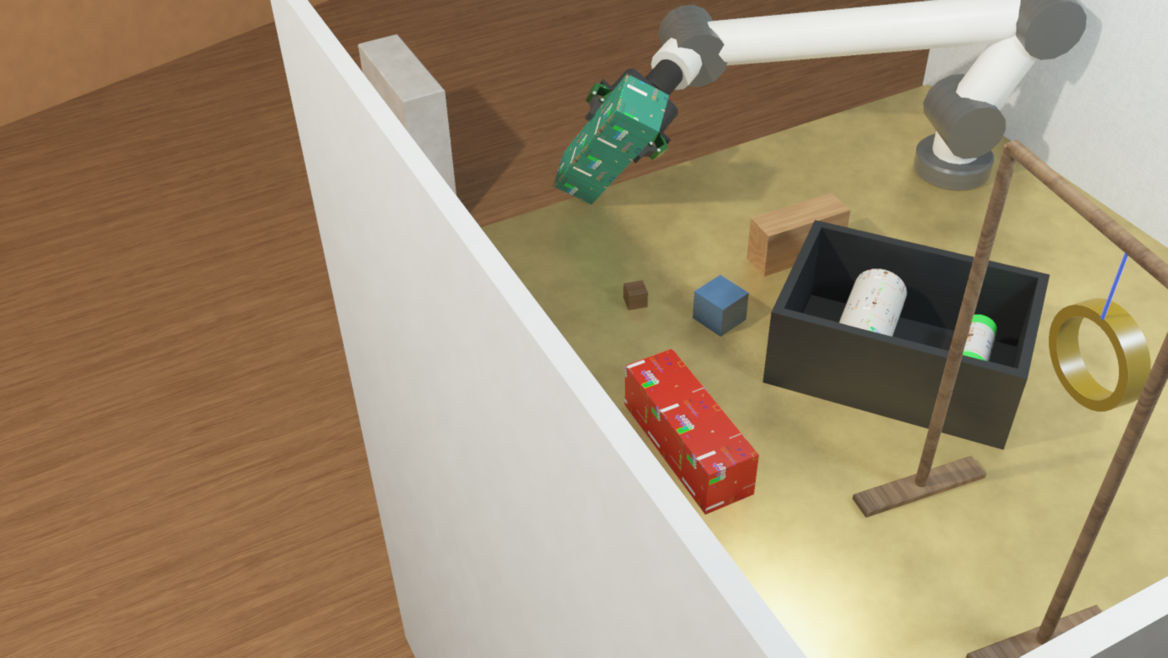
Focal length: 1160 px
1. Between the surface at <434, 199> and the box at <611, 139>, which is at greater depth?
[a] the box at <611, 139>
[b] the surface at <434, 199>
[a]
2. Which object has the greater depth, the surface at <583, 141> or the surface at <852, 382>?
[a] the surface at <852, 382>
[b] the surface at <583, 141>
[b]
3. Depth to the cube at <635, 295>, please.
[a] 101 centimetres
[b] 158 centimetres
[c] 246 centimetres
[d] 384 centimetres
[b]
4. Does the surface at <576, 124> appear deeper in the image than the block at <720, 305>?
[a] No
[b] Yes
[b]
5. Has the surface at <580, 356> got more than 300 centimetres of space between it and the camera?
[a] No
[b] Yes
[a]
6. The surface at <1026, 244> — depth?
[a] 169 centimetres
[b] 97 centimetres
[a]
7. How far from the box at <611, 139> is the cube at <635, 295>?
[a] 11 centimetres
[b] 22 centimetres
[b]
